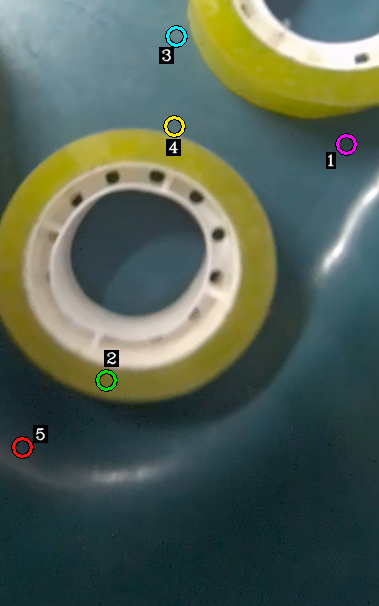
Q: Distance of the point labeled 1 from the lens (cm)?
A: about 9.9 centimetres
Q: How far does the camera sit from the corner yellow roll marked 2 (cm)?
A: about 9.5 centimetres
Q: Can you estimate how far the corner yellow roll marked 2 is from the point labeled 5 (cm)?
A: about 3.2 centimetres
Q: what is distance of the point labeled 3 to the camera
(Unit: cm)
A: about 9.3 centimetres
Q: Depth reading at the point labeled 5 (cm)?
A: about 11.4 centimetres
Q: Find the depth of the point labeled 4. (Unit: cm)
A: about 9.8 centimetres
